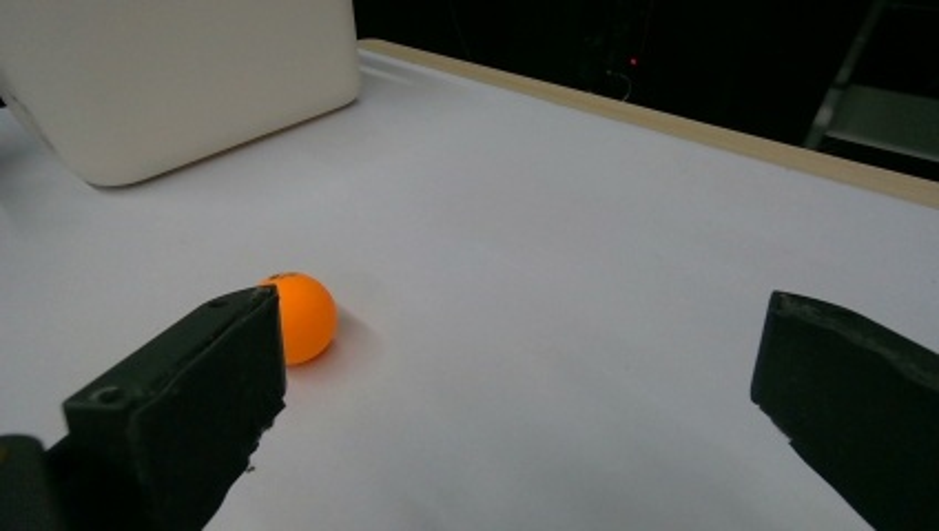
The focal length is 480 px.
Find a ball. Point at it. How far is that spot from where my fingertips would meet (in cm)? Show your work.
Where the fingertips would meet: pixel (506, 293), depth ≈ 11.2 cm
Ball: pixel (300, 317), depth ≈ 19.7 cm
Ahead = object depth - fingertip depth = 19.7 - 11.2 = 8.5 cm
Right of the fingertips ≈ -7.8 cm
Down from the fingertips ≈ 1.5 cm
Total distance = sqrt(ahead^2 + right^2 + down^2) = sqrt(8.5^2 + (-7.8)^2 + 1.5^2) = 11.6 cm
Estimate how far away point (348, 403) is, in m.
0.20
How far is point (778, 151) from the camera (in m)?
0.38
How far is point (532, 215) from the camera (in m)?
0.31
